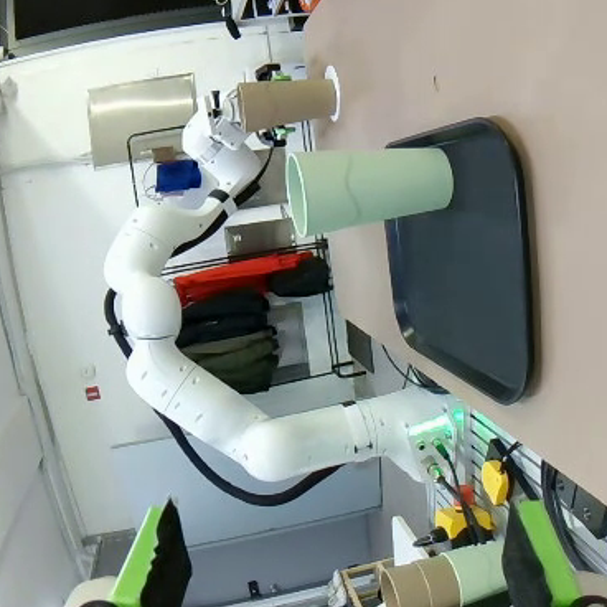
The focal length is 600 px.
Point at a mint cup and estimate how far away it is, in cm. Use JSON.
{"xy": [342, 190], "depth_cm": 54.5}
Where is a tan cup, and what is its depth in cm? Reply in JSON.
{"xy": [268, 104], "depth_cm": 90.4}
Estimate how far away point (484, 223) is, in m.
0.54
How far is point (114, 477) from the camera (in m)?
4.48
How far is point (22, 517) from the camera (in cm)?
346.1
